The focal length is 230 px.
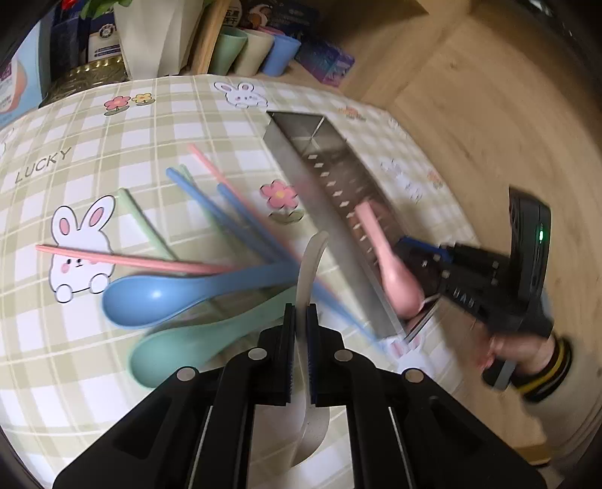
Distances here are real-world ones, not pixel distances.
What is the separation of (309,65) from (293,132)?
465mm

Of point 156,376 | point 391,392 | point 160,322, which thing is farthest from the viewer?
point 160,322

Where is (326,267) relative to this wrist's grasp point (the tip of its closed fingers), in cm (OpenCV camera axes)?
(2.6, -1.8, 9.1)

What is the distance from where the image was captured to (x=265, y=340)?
9.4 centimetres

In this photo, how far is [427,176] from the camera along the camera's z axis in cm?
46.1

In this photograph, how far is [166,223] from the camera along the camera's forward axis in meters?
0.172

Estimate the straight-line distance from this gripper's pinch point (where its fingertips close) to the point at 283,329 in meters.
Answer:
0.033

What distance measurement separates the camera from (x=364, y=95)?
502 millimetres

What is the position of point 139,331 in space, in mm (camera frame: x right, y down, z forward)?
(-114, 58, 129)

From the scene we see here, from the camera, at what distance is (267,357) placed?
80 mm

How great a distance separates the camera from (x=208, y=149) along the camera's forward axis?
0.738ft

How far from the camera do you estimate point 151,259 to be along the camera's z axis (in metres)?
0.155

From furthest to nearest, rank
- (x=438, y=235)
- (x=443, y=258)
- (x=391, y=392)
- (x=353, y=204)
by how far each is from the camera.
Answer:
1. (x=438, y=235)
2. (x=353, y=204)
3. (x=443, y=258)
4. (x=391, y=392)

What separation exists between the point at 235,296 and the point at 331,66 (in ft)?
2.052

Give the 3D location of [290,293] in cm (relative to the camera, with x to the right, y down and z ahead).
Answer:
(-0.7, 3.3, 17.0)

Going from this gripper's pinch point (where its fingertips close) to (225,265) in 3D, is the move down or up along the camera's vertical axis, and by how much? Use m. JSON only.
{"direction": "up", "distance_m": 0.023}

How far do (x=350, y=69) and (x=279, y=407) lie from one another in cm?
73.9

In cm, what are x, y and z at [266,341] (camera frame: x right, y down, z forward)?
(-1.4, 3.9, 9.2)

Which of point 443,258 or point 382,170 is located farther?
point 382,170

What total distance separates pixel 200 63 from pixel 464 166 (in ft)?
2.052

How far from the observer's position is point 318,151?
12.06 inches

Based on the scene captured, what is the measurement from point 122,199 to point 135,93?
210mm

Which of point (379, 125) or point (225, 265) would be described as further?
point (379, 125)

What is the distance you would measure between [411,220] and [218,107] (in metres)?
0.333

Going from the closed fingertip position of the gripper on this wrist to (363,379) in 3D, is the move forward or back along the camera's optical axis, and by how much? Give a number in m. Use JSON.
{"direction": "back", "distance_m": 0.063}

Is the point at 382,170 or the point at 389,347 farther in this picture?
the point at 382,170

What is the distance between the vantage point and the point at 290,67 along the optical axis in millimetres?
505
